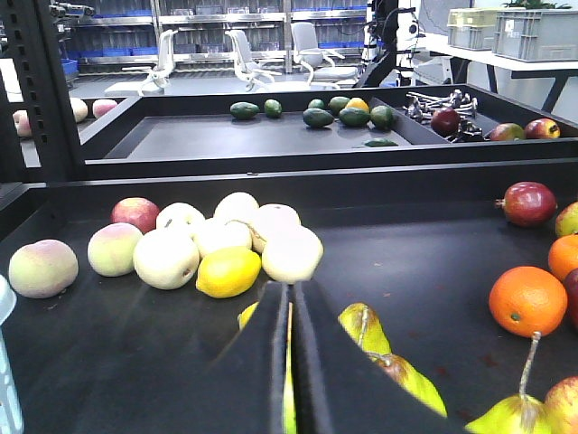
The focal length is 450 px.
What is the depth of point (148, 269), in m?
0.59
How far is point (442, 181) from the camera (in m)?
0.84
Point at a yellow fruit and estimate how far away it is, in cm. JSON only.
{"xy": [228, 271], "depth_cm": 57.4}
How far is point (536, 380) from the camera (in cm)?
44.9
